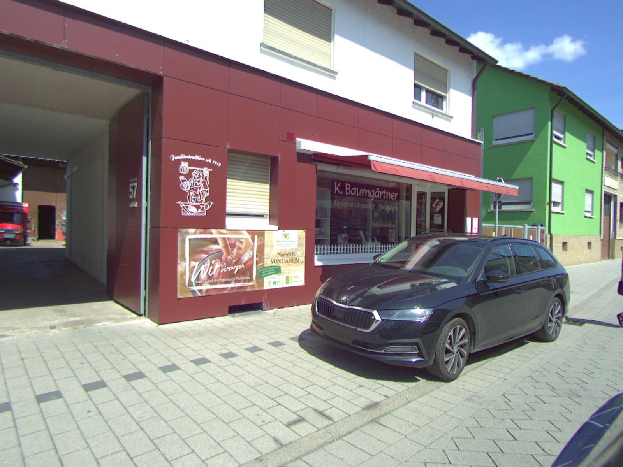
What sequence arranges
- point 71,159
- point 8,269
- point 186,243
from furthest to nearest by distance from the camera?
point 71,159, point 8,269, point 186,243

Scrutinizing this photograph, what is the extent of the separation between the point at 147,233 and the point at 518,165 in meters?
16.6

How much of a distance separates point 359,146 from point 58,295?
661 cm

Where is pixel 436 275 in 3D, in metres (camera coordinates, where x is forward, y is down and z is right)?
(4.57, 0.47, 1.43)

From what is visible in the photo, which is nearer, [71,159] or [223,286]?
[223,286]

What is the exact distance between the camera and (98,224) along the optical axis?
910cm

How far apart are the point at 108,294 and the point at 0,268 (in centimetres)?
475

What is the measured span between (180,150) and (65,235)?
9.57 meters

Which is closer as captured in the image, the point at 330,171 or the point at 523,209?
the point at 330,171

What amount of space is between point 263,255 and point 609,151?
27877 mm

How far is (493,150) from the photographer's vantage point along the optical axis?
59.9 ft

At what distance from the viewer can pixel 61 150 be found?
1099cm

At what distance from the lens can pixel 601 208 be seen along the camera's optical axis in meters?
22.4

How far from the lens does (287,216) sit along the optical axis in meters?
6.99

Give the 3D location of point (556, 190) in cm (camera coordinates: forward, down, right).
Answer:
(1736, -180, 1053)

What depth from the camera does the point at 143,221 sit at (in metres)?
5.82

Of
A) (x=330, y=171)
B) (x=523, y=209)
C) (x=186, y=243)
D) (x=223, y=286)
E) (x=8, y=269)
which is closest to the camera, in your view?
(x=186, y=243)

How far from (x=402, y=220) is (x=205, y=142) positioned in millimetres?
5618

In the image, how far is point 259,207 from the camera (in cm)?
692

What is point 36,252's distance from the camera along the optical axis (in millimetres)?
13181

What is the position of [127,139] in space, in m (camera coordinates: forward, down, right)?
(6.45, -1.56, -3.16)

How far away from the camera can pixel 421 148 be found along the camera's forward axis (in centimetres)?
977

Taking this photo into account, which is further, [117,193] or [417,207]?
[417,207]
